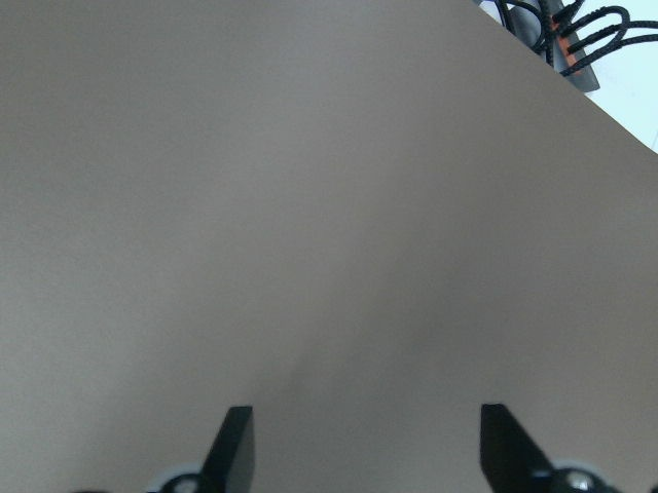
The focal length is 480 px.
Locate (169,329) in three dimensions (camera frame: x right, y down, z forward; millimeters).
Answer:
(-77, 39, 231)

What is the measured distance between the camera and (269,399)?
0.237 meters

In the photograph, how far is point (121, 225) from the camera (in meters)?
0.235

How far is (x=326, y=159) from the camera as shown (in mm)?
278

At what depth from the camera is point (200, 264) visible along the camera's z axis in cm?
24.3

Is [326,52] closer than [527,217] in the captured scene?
Yes

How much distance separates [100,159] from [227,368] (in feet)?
0.399

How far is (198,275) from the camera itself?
24.1 centimetres

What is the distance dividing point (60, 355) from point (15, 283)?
0.038 metres

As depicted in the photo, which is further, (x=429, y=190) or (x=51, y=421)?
(x=429, y=190)

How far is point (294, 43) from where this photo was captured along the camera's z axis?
283 millimetres

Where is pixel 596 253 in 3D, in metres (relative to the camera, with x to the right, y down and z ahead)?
(0.187, 0.003, 0.334)

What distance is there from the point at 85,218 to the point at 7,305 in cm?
5.1

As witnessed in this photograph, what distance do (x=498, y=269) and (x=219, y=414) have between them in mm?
188

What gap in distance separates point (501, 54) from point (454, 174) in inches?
3.90

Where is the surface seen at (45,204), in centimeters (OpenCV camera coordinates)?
(-13.4, -2.1, 22.6)

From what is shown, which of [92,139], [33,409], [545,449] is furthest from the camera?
[545,449]

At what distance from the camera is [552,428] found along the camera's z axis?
0.945 feet

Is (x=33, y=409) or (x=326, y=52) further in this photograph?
(x=326, y=52)

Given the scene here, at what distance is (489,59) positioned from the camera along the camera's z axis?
329 mm

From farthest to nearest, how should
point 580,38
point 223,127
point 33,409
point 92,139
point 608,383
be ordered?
point 580,38, point 608,383, point 223,127, point 92,139, point 33,409

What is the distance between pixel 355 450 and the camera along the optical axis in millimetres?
244

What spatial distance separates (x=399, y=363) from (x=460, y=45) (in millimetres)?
214
